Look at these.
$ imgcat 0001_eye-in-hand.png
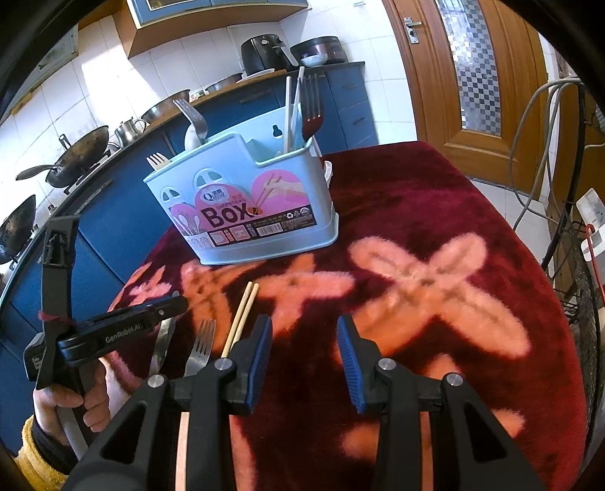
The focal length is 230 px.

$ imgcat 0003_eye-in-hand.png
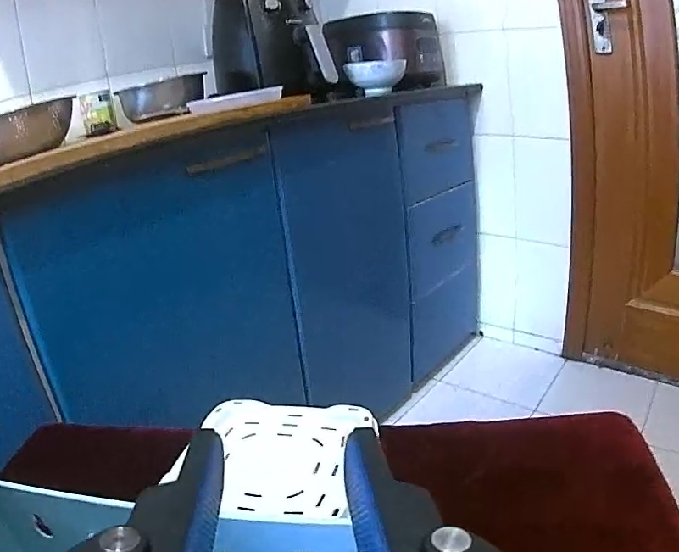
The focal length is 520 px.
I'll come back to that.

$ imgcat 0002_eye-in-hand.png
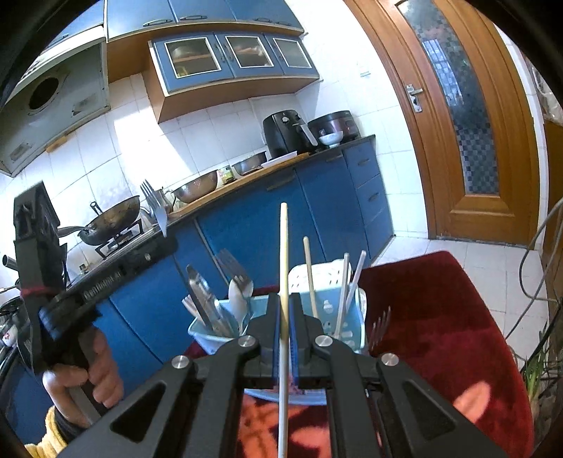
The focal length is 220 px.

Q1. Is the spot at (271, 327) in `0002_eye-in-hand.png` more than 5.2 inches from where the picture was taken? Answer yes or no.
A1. No

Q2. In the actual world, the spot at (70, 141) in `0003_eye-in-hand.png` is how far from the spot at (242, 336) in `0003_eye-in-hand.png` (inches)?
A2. 19.6

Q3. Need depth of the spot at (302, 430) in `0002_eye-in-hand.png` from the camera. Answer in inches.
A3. 7.3

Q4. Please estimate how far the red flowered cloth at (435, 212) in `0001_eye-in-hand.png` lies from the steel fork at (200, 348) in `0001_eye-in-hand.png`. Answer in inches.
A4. 11.0

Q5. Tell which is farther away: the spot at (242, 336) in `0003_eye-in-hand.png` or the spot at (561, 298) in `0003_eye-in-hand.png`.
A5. spot at (561, 298) in `0003_eye-in-hand.png`

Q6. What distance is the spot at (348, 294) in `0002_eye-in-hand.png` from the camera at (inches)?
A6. 7.7

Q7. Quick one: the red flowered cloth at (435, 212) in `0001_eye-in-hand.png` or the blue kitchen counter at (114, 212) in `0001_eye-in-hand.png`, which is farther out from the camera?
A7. blue kitchen counter

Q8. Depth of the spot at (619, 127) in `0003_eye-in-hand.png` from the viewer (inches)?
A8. 45.4

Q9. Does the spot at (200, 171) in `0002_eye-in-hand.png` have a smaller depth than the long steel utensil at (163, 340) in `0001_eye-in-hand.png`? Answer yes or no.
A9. No

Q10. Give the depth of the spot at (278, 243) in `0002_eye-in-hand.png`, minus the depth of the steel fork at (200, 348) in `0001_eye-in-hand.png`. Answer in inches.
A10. 26.7

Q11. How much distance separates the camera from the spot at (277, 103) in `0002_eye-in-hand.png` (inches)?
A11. 53.9

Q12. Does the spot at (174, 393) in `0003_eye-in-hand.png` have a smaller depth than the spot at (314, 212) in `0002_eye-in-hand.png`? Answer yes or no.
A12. Yes

